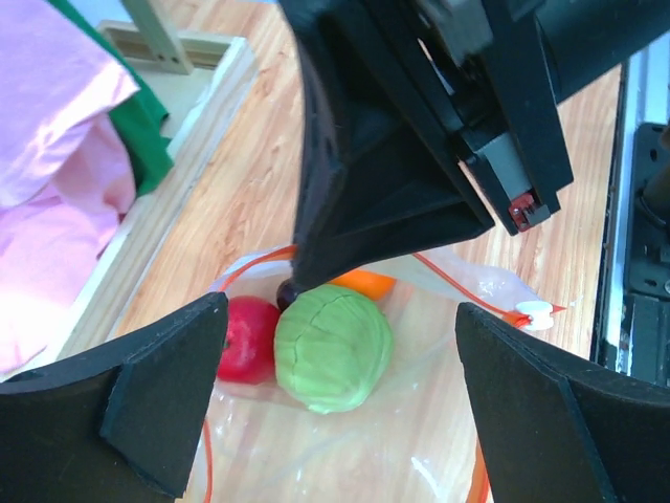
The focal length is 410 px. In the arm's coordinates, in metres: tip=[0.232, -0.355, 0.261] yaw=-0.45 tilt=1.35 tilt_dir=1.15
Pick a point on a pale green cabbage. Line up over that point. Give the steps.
Pale green cabbage: at (333, 351)
Where the gripper would land: (385, 399)
Gap right in the image: about -0.030 m
Gap up in the image: about 0.021 m
Image right, in the arm's axes = (cos(yaw), sin(yaw)) = (cos(-0.45), sin(-0.45)) = (0.900, -0.435)
Image up, in the arm's axes = (-sin(yaw), cos(yaw)) = (0.435, 0.900)
Move = gap right * image right + gap up * image up = -0.030 * (0.900, -0.435) + 0.021 * (0.435, 0.900) = (-0.018, 0.032) m
Goal = tip + move = (0.232, -0.355) + (-0.018, 0.032) = (0.214, -0.323) m
Distance to move = sqrt((-0.018)^2 + 0.032^2) = 0.037 m
Lined up before the move (within 0.02 m)? 0.037 >= 0.02, so no
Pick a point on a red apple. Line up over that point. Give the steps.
Red apple: at (249, 337)
Where the gripper would land: (385, 399)
Gap right in the image: about -0.103 m
Gap up in the image: about 0.038 m
Image right, in the arm's axes = (cos(yaw), sin(yaw)) = (cos(-0.45), sin(-0.45)) = (0.900, -0.435)
Image up, in the arm's axes = (-sin(yaw), cos(yaw)) = (0.435, 0.900)
Move = gap right * image right + gap up * image up = -0.103 * (0.900, -0.435) + 0.038 * (0.435, 0.900) = (-0.076, 0.079) m
Goal = tip + move = (0.232, -0.355) + (-0.076, 0.079) = (0.156, -0.276) m
Distance to move = sqrt((-0.076)^2 + 0.079^2) = 0.110 m
Lined up before the move (within 0.02 m)? 0.110 >= 0.02, so no
